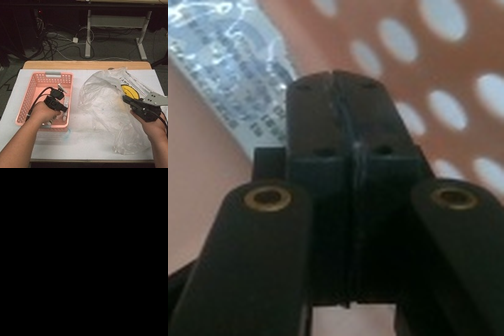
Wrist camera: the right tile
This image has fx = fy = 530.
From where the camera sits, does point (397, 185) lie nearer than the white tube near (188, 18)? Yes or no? Yes
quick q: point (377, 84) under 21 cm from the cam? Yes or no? Yes
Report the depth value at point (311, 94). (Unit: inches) Approximately 3.6 in
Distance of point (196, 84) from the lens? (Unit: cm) Approximately 10.4 cm
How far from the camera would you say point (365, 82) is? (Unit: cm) Approximately 10.0 cm
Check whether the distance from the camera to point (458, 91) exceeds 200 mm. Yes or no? No
